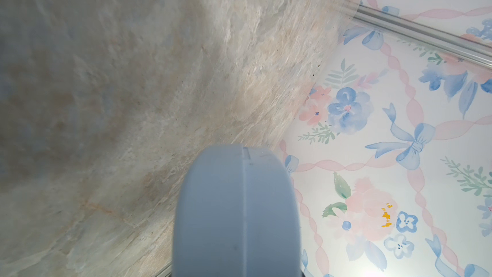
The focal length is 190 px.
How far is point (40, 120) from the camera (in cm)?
7.5
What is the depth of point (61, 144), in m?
0.09
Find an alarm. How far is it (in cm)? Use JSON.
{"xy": [237, 225], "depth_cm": 5.6}
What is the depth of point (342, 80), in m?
0.70
